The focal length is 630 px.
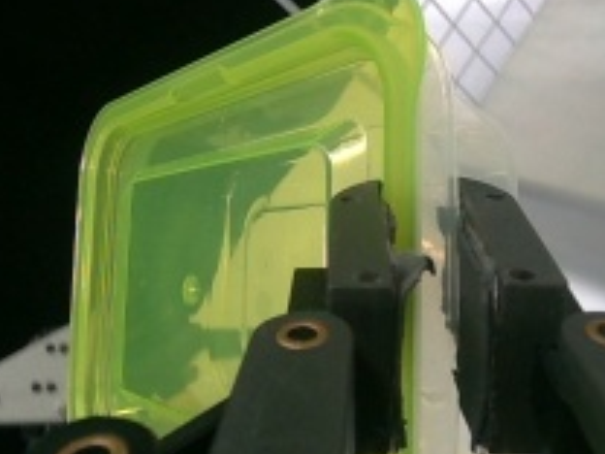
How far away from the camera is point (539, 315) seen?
7.5 centimetres

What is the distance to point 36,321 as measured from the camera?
3.749 ft

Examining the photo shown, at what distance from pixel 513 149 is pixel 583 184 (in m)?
0.058

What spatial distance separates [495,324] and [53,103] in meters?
1.089

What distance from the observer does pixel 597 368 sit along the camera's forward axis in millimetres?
63

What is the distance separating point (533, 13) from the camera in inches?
16.70

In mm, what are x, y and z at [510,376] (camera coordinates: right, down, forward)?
(26, 19, 78)

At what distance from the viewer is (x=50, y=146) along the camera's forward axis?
3.521ft

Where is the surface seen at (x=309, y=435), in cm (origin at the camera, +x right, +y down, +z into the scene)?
(0.1, 1.9, 5.8)

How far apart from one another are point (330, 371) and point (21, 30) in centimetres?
108.6

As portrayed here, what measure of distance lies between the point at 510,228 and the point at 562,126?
0.932 ft

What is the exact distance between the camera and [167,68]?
43.86 inches

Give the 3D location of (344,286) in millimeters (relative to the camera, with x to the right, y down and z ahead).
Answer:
(5, 7, 78)

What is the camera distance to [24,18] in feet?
3.299

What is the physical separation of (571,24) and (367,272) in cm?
36.4

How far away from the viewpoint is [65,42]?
1038 millimetres

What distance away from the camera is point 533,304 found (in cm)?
7.5
